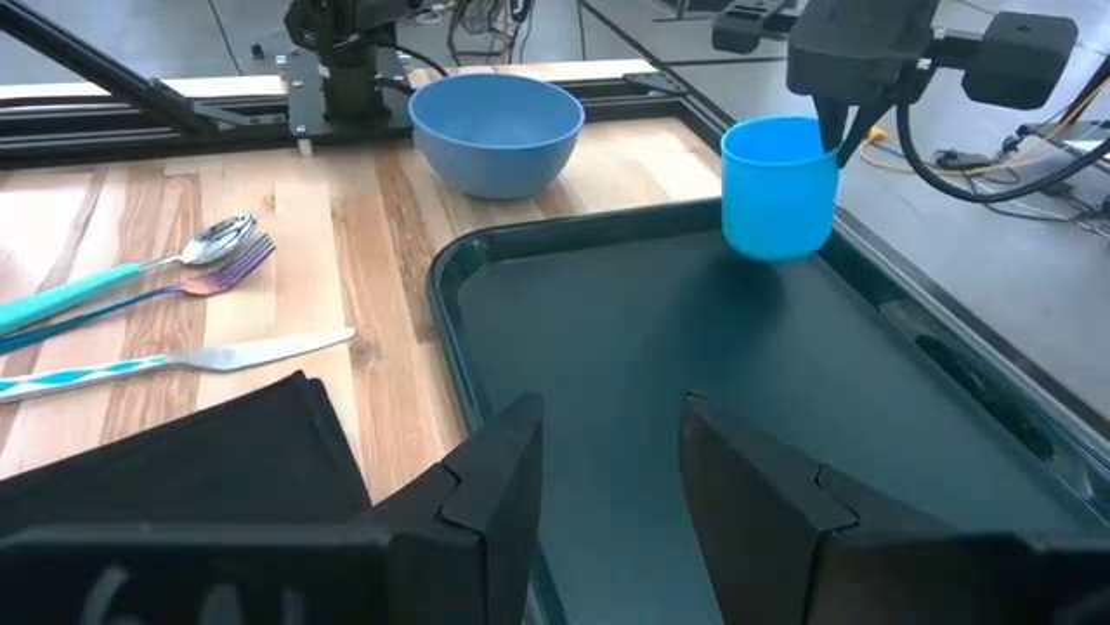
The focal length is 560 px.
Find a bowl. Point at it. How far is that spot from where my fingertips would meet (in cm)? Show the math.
Where the fingertips would meet: at (611, 411), depth ≈ 10.9 cm
Bowl: at (495, 120), depth ≈ 55.4 cm
Forward = object depth - fingertip depth = 55.4 - 10.9 = 44.5 cm
Right of the fingertips ≈ -7.1 cm
Down from the fingertips ≈ -21.0 cm
Straight-line distance = √(forward² + right² + down²) = √(44.5² + (-7.1)² + (-21.0)²) = 49.7 cm
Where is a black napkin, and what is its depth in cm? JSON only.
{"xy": [248, 462], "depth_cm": 29.7}
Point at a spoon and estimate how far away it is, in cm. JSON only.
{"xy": [214, 243], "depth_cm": 41.1}
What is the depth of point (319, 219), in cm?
46.3
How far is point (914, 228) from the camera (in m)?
2.222
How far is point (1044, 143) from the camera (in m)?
2.764
